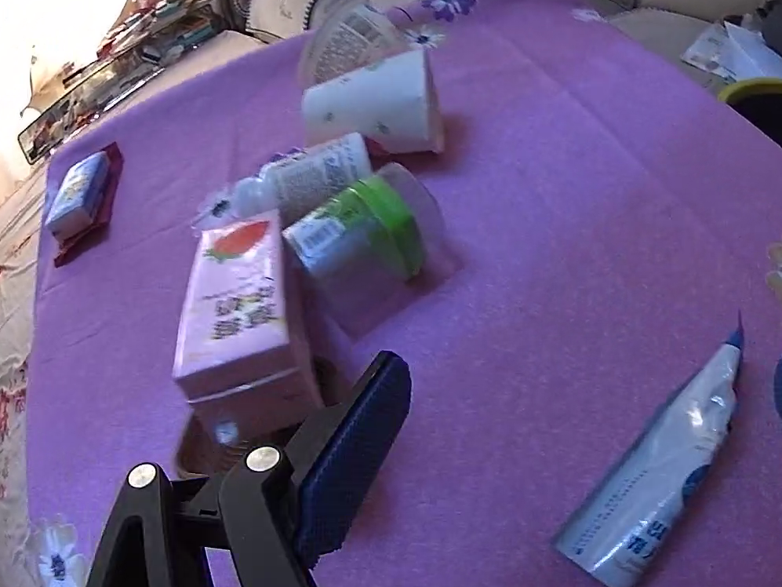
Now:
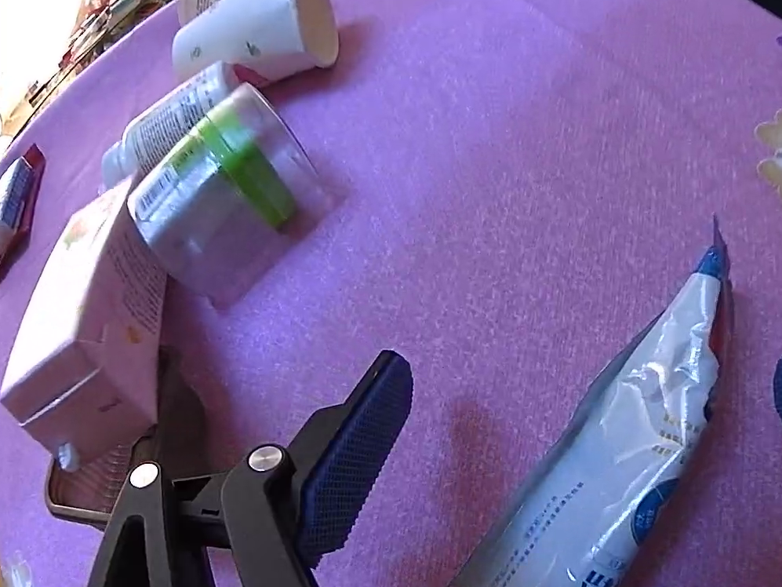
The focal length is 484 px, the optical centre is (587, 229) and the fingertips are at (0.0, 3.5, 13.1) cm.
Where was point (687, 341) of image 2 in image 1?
[718, 385]
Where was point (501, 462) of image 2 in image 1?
[586, 461]
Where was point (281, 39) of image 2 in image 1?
[409, 126]
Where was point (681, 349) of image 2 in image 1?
[713, 389]
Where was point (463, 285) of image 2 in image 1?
[561, 340]
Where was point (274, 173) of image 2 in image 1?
[420, 239]
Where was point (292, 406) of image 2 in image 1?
[423, 415]
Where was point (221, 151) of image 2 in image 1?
[385, 216]
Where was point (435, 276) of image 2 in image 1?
[540, 332]
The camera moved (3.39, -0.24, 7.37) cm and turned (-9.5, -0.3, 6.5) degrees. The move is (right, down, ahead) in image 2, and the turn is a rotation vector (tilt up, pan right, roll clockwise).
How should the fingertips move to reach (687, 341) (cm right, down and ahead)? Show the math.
Match in image 1: (718, 385)
Lens distortion: too large to triangulate
Depth by eye ≈ 11.1 cm
Right of the camera ≈ 2.4 cm
Down from the camera ≈ 2.7 cm
Offset = (right, down, depth) - fingertips = (2.4, 2.7, 11.1) - (0.0, 3.5, 13.1) = (2.4, -0.8, -2.0) cm
Between the fingers? maybe
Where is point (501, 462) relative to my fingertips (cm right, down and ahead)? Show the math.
Match in image 1: (586, 461)
Lens distortion: too large to triangulate
Depth by eye ≈ 12.4 cm
Right of the camera ≈ -2.4 cm
Down from the camera ≈ 6.6 cm
Offset = (right, down, depth) - fingertips = (-2.4, 6.6, 12.4) - (0.0, 3.5, 13.1) = (-2.4, 3.1, -0.7) cm
Between the fingers? no
